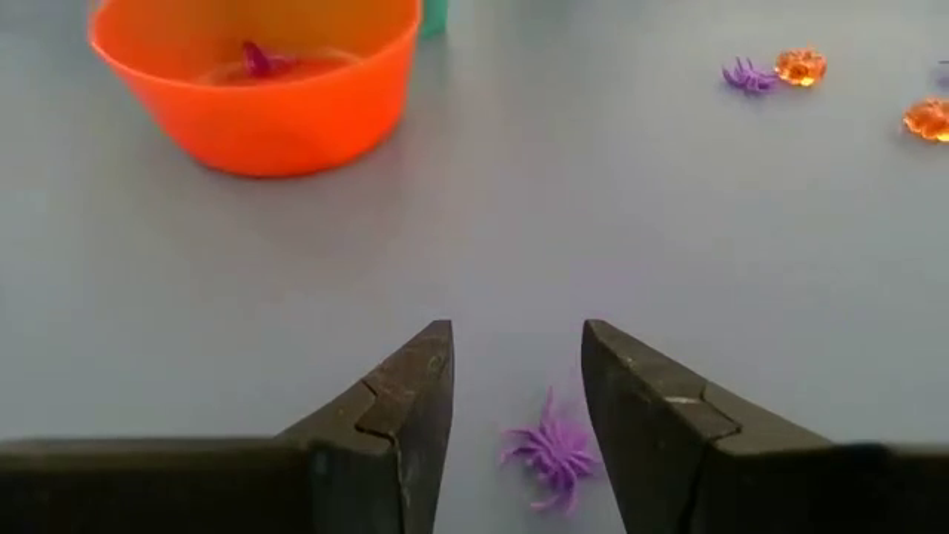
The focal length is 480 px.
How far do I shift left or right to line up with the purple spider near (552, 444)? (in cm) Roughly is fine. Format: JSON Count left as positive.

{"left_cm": -1}

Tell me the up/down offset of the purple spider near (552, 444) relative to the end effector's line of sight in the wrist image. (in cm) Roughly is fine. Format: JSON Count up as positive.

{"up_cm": -3}

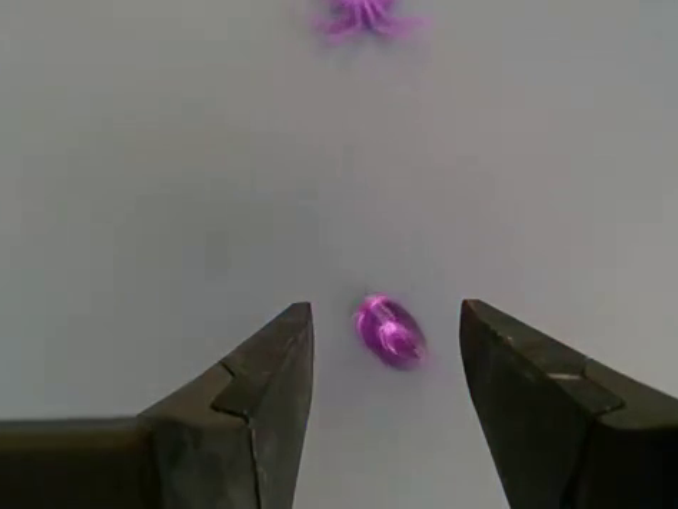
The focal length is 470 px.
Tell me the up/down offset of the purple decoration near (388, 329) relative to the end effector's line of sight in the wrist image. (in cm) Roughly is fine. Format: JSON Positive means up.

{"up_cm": -1}

